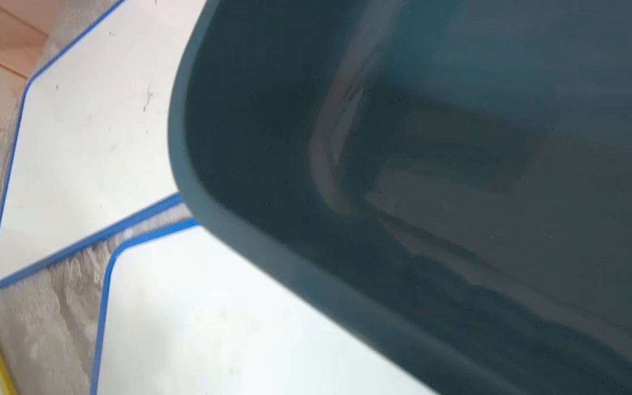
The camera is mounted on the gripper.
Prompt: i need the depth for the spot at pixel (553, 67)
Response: 13.7 cm.

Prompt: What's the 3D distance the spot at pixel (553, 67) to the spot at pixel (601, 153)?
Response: 3.5 cm.

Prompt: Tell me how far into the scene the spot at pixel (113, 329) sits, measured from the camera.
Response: 24.4 cm.

